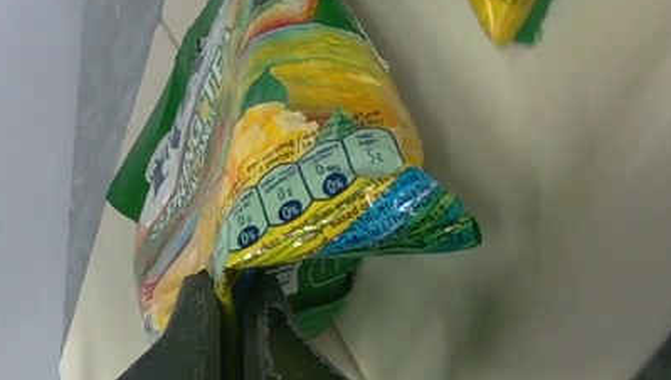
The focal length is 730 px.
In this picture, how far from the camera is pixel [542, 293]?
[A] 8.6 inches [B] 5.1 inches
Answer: B
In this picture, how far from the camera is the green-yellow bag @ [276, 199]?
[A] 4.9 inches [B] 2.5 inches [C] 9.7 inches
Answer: A
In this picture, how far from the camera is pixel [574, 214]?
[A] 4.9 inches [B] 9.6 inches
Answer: A
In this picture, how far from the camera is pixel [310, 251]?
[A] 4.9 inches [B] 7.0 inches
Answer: A
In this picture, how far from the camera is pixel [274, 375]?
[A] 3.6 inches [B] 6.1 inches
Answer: A
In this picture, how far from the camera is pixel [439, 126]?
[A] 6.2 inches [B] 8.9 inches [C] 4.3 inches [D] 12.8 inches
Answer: A
